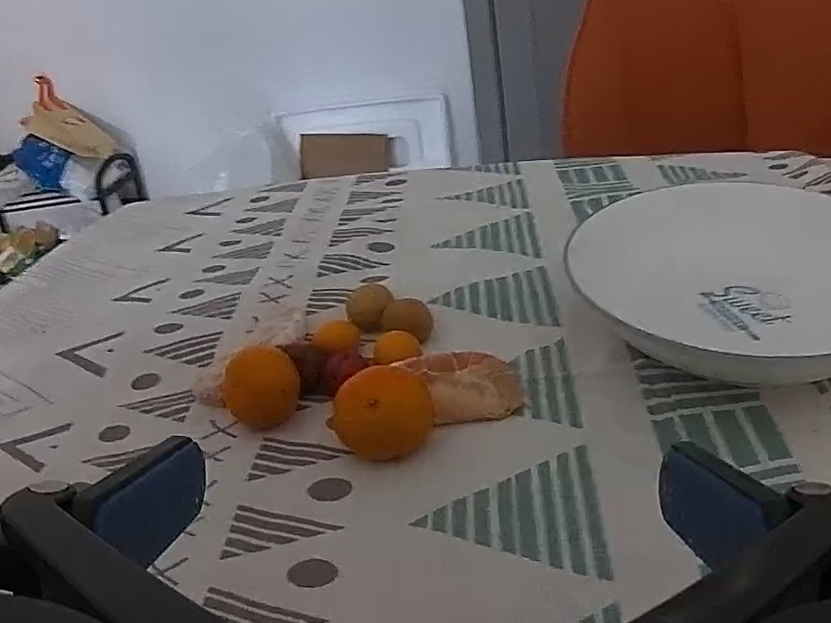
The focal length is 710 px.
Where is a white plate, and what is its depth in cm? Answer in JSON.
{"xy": [744, 283], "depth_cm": 38.3}
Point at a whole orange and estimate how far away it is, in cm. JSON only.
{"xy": [384, 408], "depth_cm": 28.7}
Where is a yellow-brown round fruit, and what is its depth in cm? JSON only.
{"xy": [368, 301], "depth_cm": 39.6}
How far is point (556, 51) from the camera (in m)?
1.71
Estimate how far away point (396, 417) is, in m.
0.29
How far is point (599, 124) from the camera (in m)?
0.78
